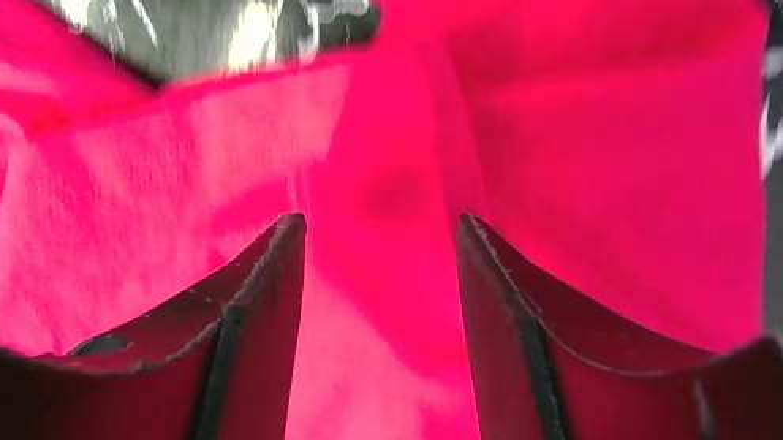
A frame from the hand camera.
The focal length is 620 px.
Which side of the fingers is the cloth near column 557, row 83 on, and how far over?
Roughly 1.9 inches right for the cloth near column 557, row 83.
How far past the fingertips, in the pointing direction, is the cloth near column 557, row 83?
About 1.6 inches.
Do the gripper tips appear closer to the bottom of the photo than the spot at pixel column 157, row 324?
No.
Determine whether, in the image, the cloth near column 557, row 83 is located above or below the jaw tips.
In the image, the cloth near column 557, row 83 is above the jaw tips.
